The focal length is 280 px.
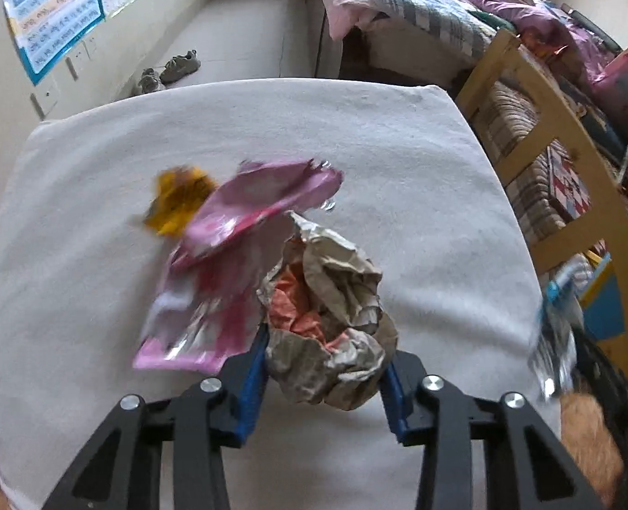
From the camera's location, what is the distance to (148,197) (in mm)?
178

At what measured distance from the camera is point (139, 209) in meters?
0.174

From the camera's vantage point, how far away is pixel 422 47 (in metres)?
0.412

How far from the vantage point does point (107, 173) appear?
7.10 inches

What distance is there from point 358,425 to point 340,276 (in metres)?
0.098

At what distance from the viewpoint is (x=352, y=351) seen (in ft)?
0.297

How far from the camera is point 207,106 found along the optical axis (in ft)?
0.715

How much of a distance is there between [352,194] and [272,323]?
5.06 inches

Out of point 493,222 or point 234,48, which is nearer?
point 493,222

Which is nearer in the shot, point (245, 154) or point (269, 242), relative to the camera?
point (269, 242)

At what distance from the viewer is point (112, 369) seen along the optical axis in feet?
0.431

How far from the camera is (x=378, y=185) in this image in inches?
8.19

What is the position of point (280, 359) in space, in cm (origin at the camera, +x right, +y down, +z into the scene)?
(-1.2, 3.7, 9.6)

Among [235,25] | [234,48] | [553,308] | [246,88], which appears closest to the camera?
[553,308]

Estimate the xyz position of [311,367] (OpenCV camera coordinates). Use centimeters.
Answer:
(-0.1, 3.9, 9.1)

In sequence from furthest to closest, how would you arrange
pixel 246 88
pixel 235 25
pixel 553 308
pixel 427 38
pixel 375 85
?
pixel 235 25
pixel 427 38
pixel 375 85
pixel 246 88
pixel 553 308

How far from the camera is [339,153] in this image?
21.5 cm

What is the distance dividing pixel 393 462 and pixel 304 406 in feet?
0.226

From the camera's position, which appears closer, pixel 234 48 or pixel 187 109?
pixel 187 109

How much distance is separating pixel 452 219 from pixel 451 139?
0.103 meters

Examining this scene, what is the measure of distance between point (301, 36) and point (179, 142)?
135.0cm

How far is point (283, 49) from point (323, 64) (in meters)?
0.570

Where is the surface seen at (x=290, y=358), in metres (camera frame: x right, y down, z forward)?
(-0.009, 0.036, 0.095)
